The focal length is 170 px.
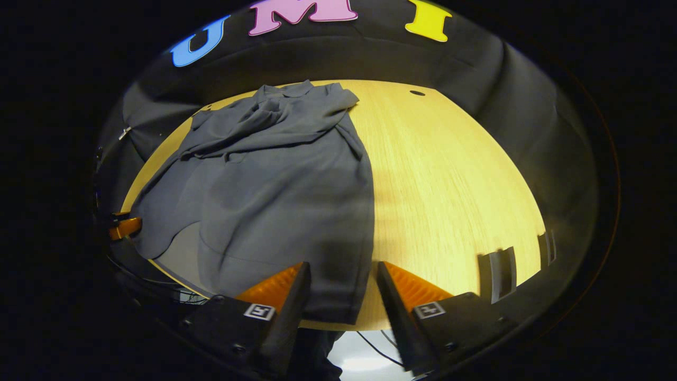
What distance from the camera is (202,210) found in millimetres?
164

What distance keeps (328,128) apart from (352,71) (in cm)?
46.0

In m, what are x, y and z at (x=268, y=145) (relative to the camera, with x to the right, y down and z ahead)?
(-0.108, -0.086, 0.234)

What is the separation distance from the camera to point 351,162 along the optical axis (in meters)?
0.21

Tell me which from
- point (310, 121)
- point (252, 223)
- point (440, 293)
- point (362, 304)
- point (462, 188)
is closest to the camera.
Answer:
point (440, 293)

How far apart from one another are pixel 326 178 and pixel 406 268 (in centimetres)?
13.5

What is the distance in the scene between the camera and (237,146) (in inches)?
8.97

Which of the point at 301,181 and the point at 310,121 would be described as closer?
the point at 301,181

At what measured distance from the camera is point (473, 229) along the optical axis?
0.470 ft

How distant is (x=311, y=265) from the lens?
0.14m

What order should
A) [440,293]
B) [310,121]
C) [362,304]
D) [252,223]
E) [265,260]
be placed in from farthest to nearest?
[310,121] → [252,223] → [265,260] → [362,304] → [440,293]

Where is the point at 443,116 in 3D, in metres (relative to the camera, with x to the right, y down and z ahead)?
(0.251, -0.216, 0.312)

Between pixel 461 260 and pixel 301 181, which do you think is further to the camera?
pixel 301 181

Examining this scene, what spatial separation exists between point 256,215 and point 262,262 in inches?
2.17

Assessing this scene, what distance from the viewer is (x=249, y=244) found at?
0.469ft

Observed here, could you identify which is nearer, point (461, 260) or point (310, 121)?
point (461, 260)

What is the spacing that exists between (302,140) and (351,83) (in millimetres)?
439

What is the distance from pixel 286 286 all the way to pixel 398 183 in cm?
16.2

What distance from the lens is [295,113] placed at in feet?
0.90

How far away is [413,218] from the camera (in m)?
0.16

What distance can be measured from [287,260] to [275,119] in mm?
250

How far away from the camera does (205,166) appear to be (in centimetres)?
21.6

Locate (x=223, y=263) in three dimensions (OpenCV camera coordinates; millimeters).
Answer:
(-115, 77, 127)
